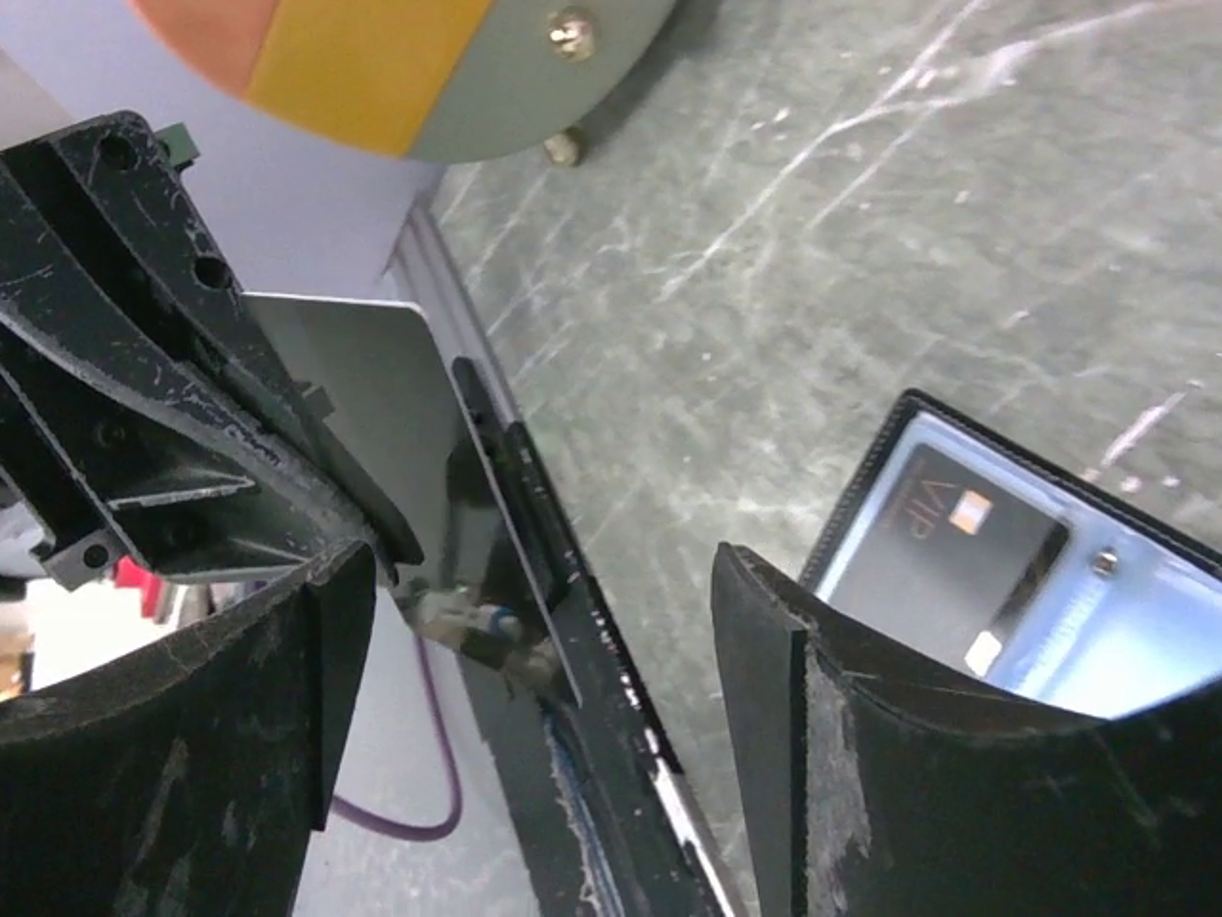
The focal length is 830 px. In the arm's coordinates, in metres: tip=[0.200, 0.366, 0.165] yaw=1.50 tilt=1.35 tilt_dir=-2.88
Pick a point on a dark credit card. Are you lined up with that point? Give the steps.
Dark credit card: at (955, 554)
Where the gripper would land if lowered vertically: (988, 612)
Gap right in the image ≈ -0.007 m
Gap up in the image ≈ 0.017 m
Image right, in the arm's axes = (cos(yaw), sin(yaw)) = (cos(1.50), sin(1.50)) = (0.071, 0.997)
Image up, in the arm's axes = (-sin(yaw), cos(yaw)) = (-0.997, 0.071)
Move = gap right · image right + gap up · image up = -0.007 · (0.071, 0.997) + 0.017 · (-0.997, 0.071) = (-0.017, -0.006) m
Goal = tip + move = (0.200, 0.366) + (-0.017, -0.006) = (0.183, 0.360) m
Distance to move = √((-0.017)² + (-0.006)²) = 0.018 m
Lined up (within 0.02 m)? 0.018 < 0.02, so yes
